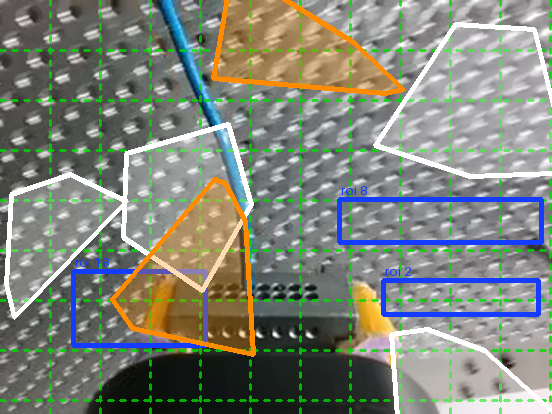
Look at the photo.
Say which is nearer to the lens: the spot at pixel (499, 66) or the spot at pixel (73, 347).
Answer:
the spot at pixel (499, 66)
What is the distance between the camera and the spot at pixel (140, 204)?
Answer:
about 310 mm
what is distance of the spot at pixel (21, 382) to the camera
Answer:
about 370 mm
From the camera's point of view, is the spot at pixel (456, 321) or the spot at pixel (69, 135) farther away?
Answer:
the spot at pixel (456, 321)
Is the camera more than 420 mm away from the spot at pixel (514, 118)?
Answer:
no
